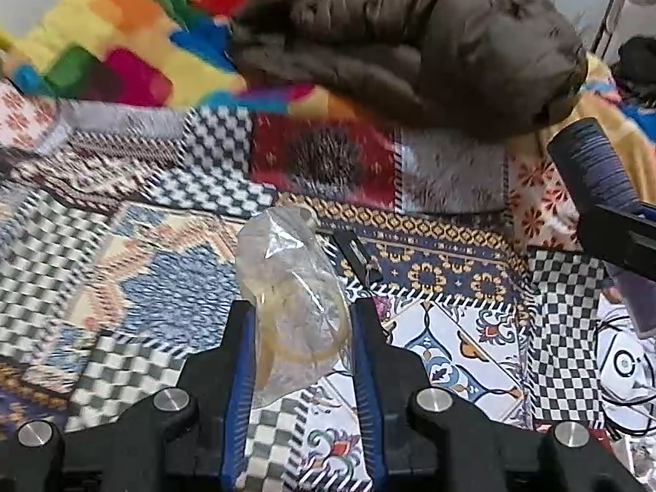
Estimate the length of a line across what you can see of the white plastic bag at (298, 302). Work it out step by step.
Physical size ≈ 2.3 cm
Opposite edges: (256, 308), (344, 296)
Size in the image = √((344 - 256)² + (308 - 296)²) = 89 px
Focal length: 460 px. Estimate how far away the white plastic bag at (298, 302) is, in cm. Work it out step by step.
Depth = focal length × physical size / size in the image = 460 × 2.3 / 89 = 11.9 cm
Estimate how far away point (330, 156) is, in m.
0.613
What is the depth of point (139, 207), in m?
0.501
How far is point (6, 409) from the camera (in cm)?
29.9
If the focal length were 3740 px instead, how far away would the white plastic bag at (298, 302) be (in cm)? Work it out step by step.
Depth = focal length × physical size / size in the image = 3740 × 2.3 / 89 = 96.7 cm
